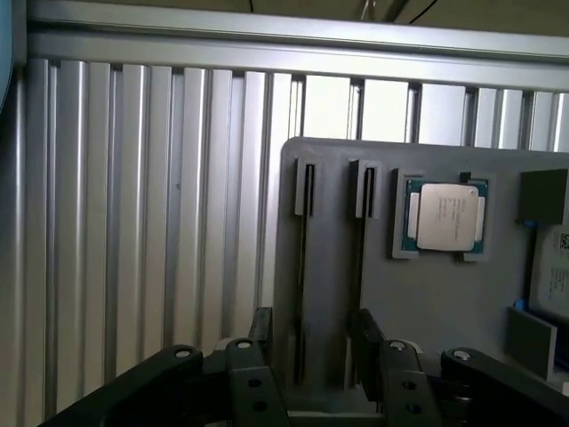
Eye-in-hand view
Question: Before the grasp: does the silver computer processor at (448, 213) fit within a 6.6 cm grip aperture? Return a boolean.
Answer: true

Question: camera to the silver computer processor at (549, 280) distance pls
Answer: Its depth is about 21.8 cm.

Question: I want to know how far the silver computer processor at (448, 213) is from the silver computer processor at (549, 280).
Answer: approx 7.6 cm

